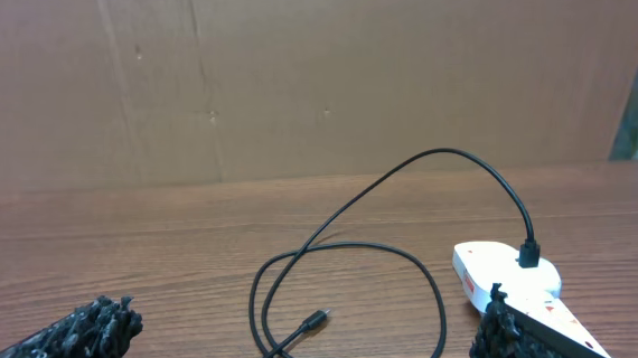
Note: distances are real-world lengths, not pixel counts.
Query: Please estimate how far the point at (498, 157) lies from the point at (484, 86).
Result: Approx. 125 millimetres.
Query: Tell me the distance from the viewpoint to the point at (498, 157).
Result: Approx. 620 millimetres.
Query: Depth of the point at (213, 301) from the viewer?
Result: Approx. 364 millimetres.
Query: quick q: the point at (171, 333) under 620 millimetres from the cam? True or false?
Result: True.
Query: Is the point at (282, 195) further back in the scene than the point at (615, 305)? True or false?
Result: True.
Query: is the camera less than 780 millimetres away from the point at (484, 86)
True or false?
Result: True.
